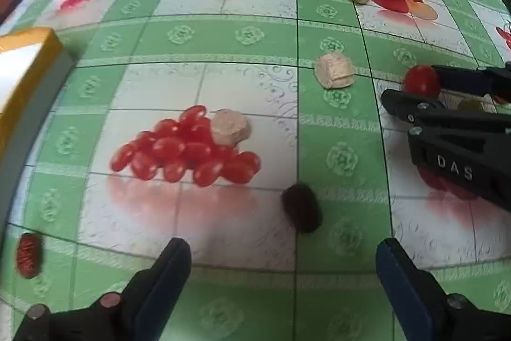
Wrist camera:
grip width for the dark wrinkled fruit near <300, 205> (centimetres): 1.8
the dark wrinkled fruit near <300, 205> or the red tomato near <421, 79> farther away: red tomato
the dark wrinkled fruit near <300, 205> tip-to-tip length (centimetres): 2.7
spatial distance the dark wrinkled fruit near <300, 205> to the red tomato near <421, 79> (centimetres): 12.6
